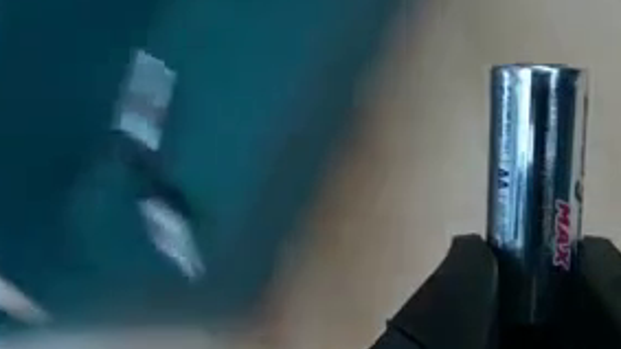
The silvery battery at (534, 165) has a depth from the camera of 3.6 inches.
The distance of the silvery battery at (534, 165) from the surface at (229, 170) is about 8.1 inches.
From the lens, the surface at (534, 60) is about 8.8 inches away.
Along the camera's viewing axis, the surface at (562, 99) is 3.6 inches out.
